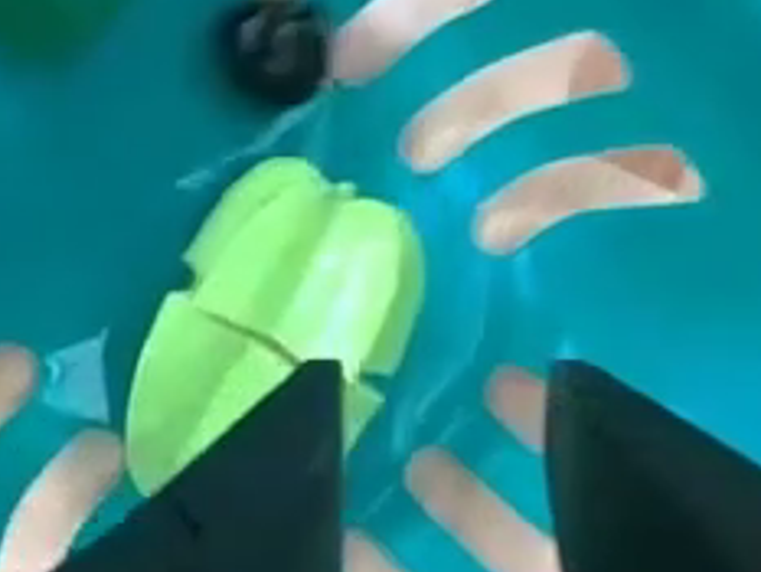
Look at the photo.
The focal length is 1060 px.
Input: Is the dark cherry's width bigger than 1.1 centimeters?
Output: Yes
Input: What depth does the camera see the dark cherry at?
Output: The image puts the dark cherry at a depth of 22.7 centimeters.
